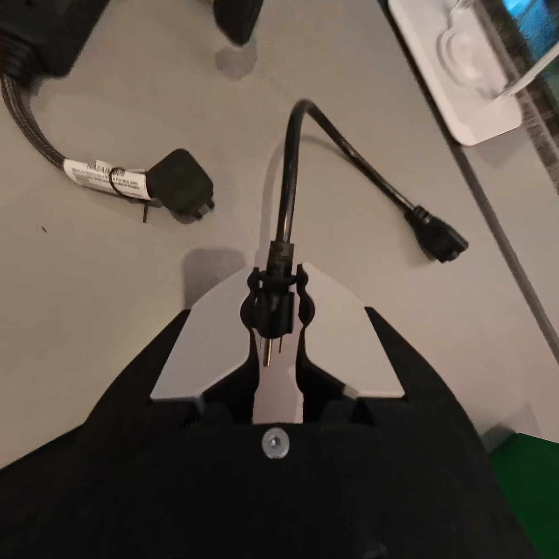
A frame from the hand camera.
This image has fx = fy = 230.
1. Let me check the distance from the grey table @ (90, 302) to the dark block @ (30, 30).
approx 7.1 inches
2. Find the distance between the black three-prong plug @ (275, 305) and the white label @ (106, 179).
My estimate is 5.4 inches.
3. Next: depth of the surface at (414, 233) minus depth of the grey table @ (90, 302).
Looks like 3.8 inches.
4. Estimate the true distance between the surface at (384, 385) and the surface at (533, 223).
~16.7 inches
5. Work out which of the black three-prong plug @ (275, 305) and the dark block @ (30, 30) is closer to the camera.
Closer: the black three-prong plug
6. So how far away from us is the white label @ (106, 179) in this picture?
I'd say 6.0 inches.
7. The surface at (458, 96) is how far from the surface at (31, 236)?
They're about 18.9 inches apart.
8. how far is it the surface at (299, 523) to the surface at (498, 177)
It's about 17.3 inches.
